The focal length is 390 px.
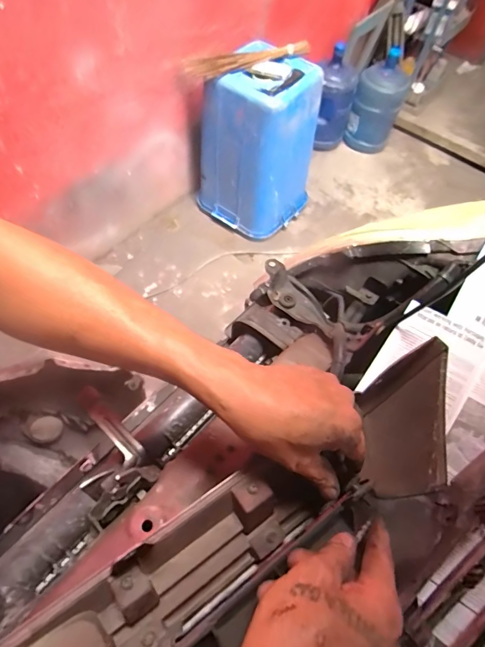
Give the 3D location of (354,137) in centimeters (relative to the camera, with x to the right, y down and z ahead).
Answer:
(60.6, -100.2, 208.4)

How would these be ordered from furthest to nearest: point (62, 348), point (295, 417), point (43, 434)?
point (43, 434) > point (62, 348) > point (295, 417)

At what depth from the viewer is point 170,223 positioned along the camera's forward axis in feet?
5.892

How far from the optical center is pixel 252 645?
0.216 metres

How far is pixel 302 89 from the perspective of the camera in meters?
1.350

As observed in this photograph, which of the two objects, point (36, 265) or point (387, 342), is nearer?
point (36, 265)

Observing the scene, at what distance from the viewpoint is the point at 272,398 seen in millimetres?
291

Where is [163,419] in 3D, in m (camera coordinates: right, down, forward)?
(-0.099, 0.120, 0.483)

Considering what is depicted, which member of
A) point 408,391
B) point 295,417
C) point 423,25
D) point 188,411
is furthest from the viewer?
point 423,25

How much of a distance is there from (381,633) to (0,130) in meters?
1.361

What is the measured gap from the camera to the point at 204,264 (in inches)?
66.89

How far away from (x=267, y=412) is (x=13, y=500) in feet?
1.835

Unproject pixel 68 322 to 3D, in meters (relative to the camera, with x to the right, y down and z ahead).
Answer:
(-0.135, -0.001, 0.300)

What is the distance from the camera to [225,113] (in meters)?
1.430

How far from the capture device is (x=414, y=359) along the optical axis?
16.21 inches

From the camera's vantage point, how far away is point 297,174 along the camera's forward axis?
1.724 m

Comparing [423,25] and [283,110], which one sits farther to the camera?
[423,25]

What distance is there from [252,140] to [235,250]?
48.8cm

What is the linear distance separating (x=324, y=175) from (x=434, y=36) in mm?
913

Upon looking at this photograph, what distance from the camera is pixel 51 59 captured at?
3.516 feet

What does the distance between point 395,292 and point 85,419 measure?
0.927m

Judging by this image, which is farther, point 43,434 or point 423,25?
point 423,25

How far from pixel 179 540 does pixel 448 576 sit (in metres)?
0.234
